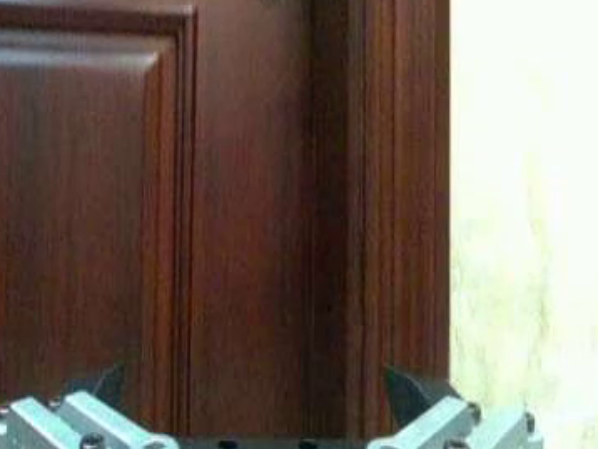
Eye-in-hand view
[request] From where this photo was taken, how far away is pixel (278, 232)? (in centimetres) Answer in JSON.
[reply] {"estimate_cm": 51.2}
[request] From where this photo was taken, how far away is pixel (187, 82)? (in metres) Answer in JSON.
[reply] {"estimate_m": 0.492}
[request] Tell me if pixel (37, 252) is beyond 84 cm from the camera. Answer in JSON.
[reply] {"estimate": false}
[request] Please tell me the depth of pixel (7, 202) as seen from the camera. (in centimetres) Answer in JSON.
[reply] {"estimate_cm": 45.4}
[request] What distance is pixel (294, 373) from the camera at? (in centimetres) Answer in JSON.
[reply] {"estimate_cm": 51.7}
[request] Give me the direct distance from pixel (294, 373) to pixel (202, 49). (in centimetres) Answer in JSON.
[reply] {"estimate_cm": 24.3}
